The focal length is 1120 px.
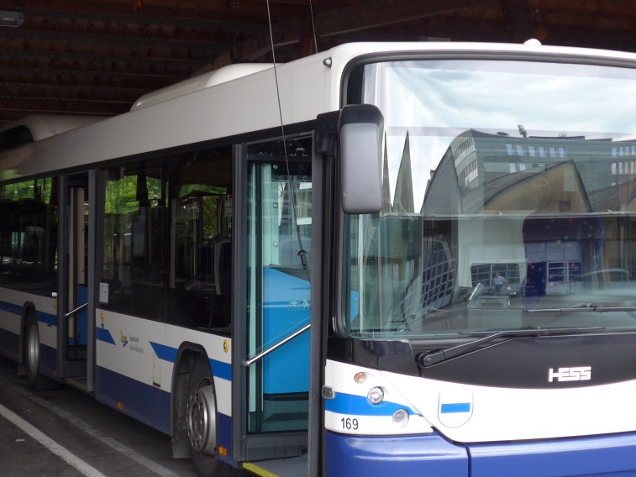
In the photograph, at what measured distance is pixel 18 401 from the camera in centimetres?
1227

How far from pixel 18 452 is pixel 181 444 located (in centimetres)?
189

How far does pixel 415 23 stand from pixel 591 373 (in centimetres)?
1376

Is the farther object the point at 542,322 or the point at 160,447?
the point at 160,447

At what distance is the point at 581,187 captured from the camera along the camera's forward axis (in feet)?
20.0

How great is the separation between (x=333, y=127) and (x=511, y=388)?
166 centimetres

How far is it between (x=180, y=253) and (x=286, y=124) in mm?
1958

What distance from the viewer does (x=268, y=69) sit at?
23.3ft

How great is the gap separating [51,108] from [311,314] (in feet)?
77.4

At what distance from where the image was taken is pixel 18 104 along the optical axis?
90.2 feet

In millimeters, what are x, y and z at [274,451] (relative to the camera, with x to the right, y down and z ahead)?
(-279, 1361, 7190)

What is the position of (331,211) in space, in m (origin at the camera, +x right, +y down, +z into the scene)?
(0.07, -0.14, 5.93)

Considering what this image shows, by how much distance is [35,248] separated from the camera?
12.6 metres

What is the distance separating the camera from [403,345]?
572 cm

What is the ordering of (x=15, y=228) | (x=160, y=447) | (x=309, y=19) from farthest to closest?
1. (x=309, y=19)
2. (x=15, y=228)
3. (x=160, y=447)

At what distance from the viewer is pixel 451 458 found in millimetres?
5746

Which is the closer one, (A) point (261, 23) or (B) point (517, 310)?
(B) point (517, 310)

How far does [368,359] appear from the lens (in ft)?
18.7

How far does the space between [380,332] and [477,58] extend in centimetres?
157

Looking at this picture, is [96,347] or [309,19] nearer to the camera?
[96,347]

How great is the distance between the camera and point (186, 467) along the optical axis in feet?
28.4

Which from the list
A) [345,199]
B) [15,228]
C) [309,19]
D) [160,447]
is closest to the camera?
[345,199]

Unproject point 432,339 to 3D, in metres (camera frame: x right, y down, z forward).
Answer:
(0.59, 0.52, 5.78)
